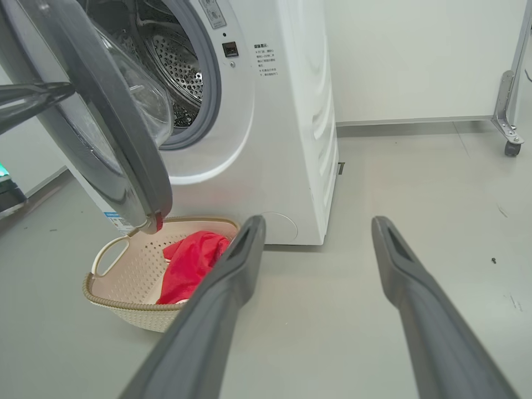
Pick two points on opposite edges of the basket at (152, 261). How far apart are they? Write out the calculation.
Actual span ≈ 23.8 cm
Edges: (115, 313), (186, 216)
Span in the image = √((186 - 115)² + (313 - 216)²) = 120 px
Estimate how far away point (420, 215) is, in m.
0.71
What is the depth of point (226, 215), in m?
0.62
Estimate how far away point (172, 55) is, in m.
0.72
